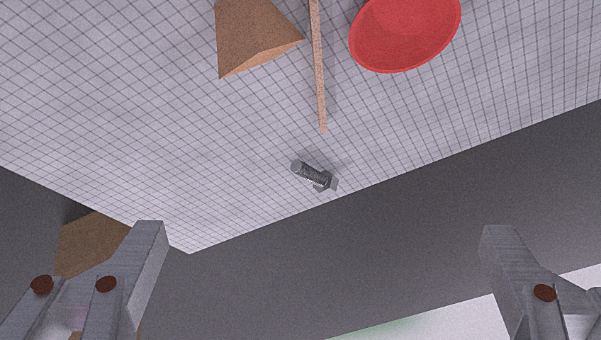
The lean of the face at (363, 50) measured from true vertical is 33 deg.
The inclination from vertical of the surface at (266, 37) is 0 deg.
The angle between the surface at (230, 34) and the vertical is 0 deg.
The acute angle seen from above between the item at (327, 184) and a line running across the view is 51 deg.
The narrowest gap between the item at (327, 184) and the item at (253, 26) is 17 centimetres.
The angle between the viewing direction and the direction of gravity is 56 deg.
